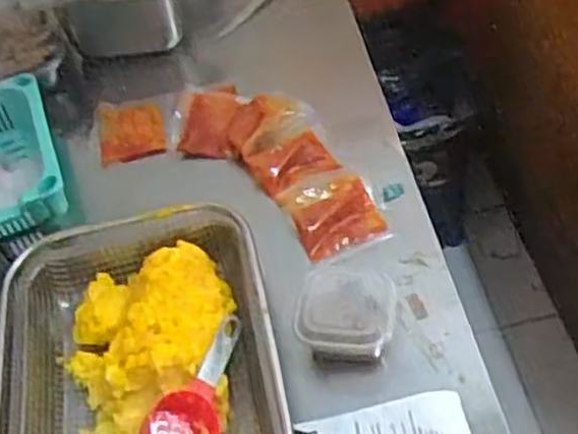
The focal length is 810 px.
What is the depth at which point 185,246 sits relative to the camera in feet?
2.219

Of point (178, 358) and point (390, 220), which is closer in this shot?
point (178, 358)

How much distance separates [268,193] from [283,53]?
0.237 m

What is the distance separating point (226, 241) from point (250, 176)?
11.3 cm

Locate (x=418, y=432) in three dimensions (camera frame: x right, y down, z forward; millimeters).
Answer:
(96, 159, 601)

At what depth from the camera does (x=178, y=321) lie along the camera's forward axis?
613mm

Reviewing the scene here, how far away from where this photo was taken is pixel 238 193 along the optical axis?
2.572 feet

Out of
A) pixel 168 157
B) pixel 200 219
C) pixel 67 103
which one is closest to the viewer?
pixel 200 219

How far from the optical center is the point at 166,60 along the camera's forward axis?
0.923 meters

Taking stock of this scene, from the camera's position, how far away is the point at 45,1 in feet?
2.835

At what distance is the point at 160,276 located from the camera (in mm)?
652

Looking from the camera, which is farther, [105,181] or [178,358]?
[105,181]

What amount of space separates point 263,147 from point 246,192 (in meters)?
0.046

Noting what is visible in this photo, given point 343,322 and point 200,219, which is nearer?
point 343,322

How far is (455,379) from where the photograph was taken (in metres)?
0.618

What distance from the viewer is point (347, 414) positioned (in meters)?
0.603

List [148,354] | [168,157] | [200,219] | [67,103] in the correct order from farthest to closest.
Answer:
[67,103] → [168,157] → [200,219] → [148,354]

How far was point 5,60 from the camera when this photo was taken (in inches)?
33.73

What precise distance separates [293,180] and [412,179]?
0.112m

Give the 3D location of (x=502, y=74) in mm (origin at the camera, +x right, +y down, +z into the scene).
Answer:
(259, -172, 986)

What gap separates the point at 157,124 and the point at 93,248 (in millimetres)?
169

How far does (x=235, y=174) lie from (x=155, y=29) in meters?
0.218

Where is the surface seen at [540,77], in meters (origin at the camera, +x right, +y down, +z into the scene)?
(0.290, -0.160, 0.936)
